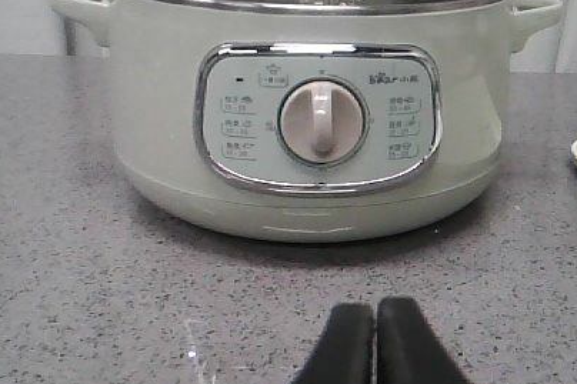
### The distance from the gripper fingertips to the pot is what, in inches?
about 8.6 inches

